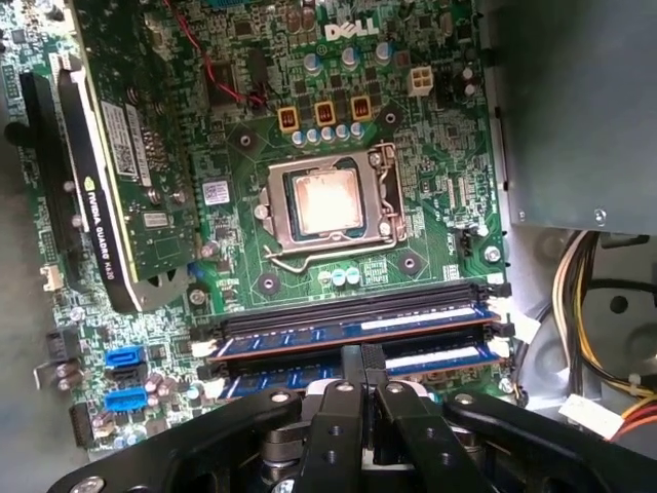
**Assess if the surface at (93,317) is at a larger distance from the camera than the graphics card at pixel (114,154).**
Yes

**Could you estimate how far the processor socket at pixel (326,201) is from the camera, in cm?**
20.6 centimetres

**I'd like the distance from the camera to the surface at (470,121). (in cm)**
20.5 centimetres

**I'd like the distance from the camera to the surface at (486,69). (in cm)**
20.6 centimetres

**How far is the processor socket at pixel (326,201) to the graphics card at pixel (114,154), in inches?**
3.9 inches

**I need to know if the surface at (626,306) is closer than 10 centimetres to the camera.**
No

